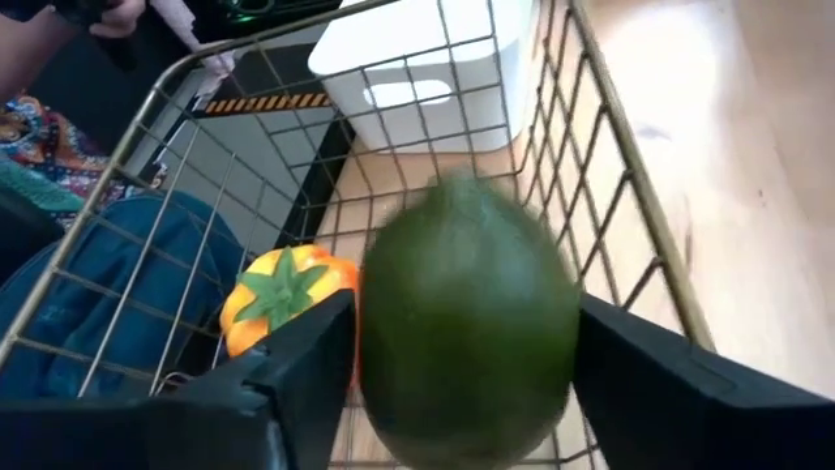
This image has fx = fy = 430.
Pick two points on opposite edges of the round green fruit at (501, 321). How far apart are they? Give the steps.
Actual size ≈ 4.5 cm
Edges: (360, 321), (578, 321)
Size in the image = 578 - 360 = 218 px
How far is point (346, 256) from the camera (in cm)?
28.6
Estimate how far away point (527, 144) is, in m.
0.278
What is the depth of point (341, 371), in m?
0.089
